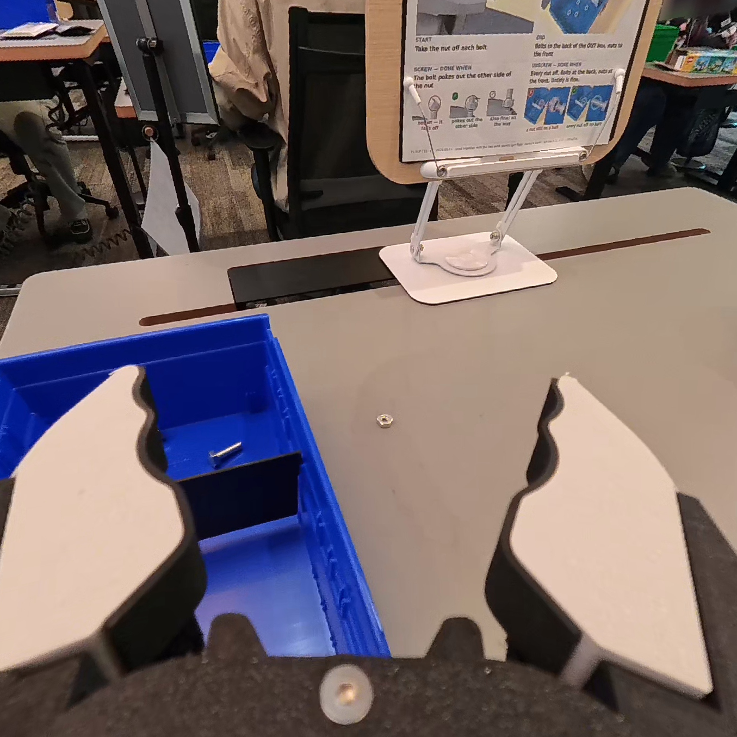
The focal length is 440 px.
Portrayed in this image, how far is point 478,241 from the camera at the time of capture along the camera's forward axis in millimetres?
710

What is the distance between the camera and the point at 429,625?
28.9 cm

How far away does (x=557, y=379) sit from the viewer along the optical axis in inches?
4.62

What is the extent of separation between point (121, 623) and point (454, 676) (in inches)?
1.74

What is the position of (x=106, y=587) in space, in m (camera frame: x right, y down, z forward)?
(-0.038, 0.032, 0.060)

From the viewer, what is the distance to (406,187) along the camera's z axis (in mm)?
1401

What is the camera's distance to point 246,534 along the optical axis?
33.0cm

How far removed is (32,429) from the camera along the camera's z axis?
0.34 meters

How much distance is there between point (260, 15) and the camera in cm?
116.2

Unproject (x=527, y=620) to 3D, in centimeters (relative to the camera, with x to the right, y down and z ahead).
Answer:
(2.5, 4.0, 6.7)

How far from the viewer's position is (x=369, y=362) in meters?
0.49

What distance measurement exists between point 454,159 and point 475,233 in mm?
251

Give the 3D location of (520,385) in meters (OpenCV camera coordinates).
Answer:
(0.161, 0.021, 0.472)

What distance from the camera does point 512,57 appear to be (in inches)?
18.86
